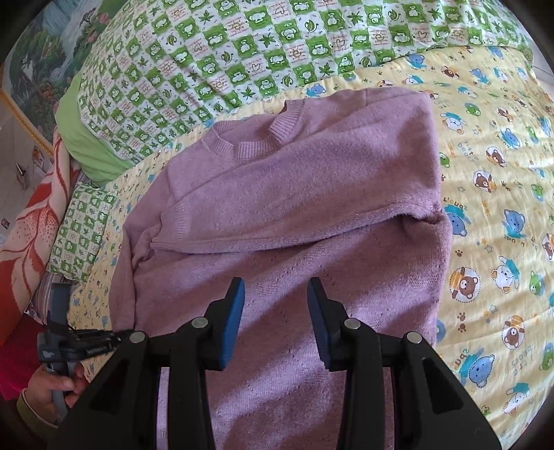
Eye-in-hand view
Depth to the green checked quilt @ (208, 62), please. (Unit: centimeters) Just the number. Answer: 30.0
Calculate the distance from the sweater @ (294, 207) to the green checked quilt @ (208, 62). (Unit: centimeters) Just the number. Answer: 33.3
What's the camera's distance to the sweater @ (294, 207)? (Unit: centimeters) Just the number. Answer: 24.4
From where this photo was taken, how far away is the point at (161, 234)? (Unit: centimeters) Just the number. Answer: 33.3
what is distance between the point at (418, 342) and the point at (186, 119)
(Unit: centimeters) Just the number. Answer: 54.5
Order the point at (154, 107) and the point at (305, 207) by distance to the camera: which is closest? Answer: point at (305, 207)
Which one is farther, camera-wise: the point at (169, 219) or the point at (297, 140)? Answer: point at (169, 219)
Quick one: the point at (418, 342) or the point at (186, 119), which is farther out from the camera? Answer: point at (186, 119)
